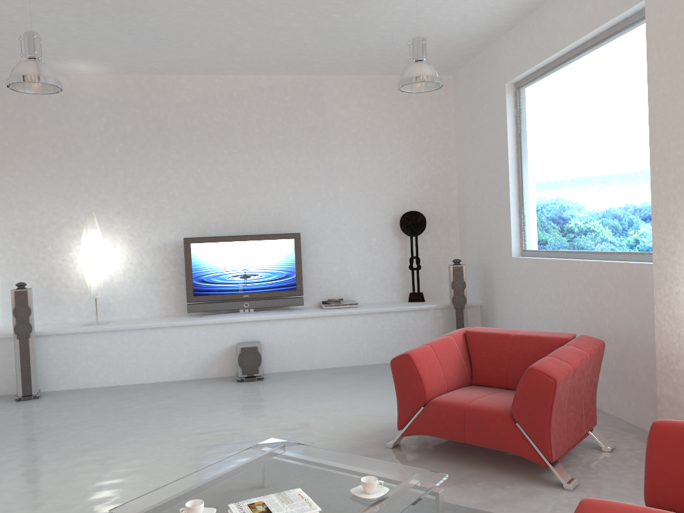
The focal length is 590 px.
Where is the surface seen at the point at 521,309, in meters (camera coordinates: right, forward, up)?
(1.83, 6.05, -0.54)

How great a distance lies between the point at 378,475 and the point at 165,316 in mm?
4658

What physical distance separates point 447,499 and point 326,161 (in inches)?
191

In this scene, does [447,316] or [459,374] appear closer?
[459,374]

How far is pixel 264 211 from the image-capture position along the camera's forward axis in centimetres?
723

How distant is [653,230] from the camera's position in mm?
3769

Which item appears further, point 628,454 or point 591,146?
point 591,146

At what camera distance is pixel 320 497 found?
2.70 m

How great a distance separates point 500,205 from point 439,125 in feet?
5.58

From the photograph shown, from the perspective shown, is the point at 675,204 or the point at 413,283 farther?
the point at 413,283

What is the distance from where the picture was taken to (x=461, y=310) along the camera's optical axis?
6702 mm

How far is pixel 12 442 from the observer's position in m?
4.63

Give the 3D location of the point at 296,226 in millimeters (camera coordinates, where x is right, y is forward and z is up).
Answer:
(-564, 7301, 375)

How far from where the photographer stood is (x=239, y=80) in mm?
7148

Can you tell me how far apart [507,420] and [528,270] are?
2.62 m

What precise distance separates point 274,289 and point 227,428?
8.21 ft

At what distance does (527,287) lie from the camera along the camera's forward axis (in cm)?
590

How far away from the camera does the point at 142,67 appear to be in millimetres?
6670

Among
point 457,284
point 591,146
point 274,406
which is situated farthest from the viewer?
point 457,284

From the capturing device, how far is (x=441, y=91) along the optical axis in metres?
7.58

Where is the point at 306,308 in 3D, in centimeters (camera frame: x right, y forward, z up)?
(-43, 714, -63)

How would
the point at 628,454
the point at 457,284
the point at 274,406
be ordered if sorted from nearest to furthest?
1. the point at 628,454
2. the point at 274,406
3. the point at 457,284

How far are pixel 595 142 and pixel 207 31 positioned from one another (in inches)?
144
